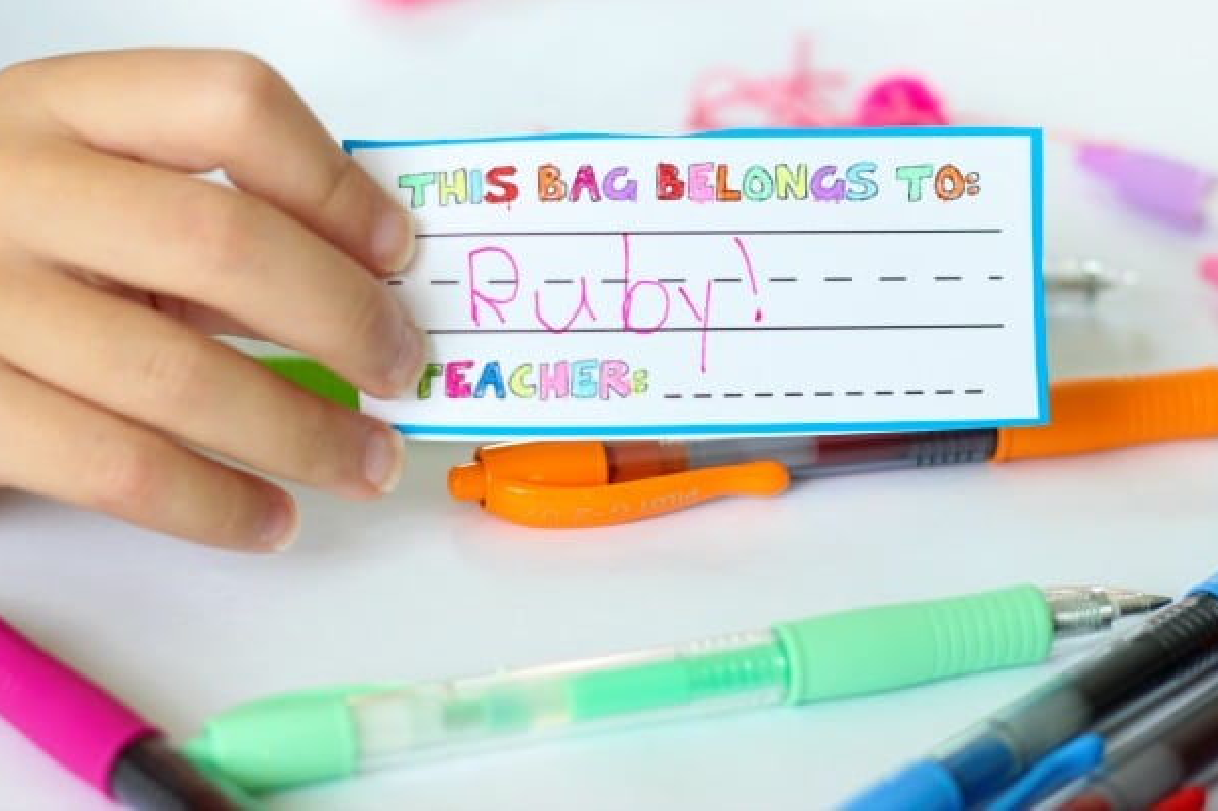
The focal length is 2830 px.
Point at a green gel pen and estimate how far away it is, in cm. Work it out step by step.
Position in the image: (654, 684)
Edges: (185, 749), (1156, 603)
Apparent size = sqrt((1156 - 185)^2 + (749 - 603)^2) = 982 px
Physical size: about 13.0 cm
Distance = focal length * physical size / apparent size = 2830 * 13.0 / 982 = 37.5 cm
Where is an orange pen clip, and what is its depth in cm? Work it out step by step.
Position in the image: (595, 488)
Edges: (450, 484), (790, 484)
Apparent size = 790 - 450 = 340 px
Physical size: about 5.0 cm
Distance = focal length * physical size / apparent size = 2830 * 5.0 / 340 = 41.6 cm
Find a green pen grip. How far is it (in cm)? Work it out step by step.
Position in the image: (915, 642)
Edges: (790, 662), (1053, 619)
Apparent size = sqrt((1053 - 790)^2 + (662 - 619)^2) = 266 px
Physical size: about 3.6 cm
Distance = focal length * physical size / apparent size = 2830 * 3.6 / 266 = 38.3 cm
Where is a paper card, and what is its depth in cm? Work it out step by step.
Position in the image: (719, 280)
Edges: (391, 280), (1034, 280)
Apparent size = 1034 - 391 = 643 px
Physical size: about 9.3 cm
Distance = focal length * physical size / apparent size = 2830 * 9.3 / 643 = 40.9 cm
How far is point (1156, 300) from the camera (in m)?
0.48
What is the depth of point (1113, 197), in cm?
51.3
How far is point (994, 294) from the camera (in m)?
0.41
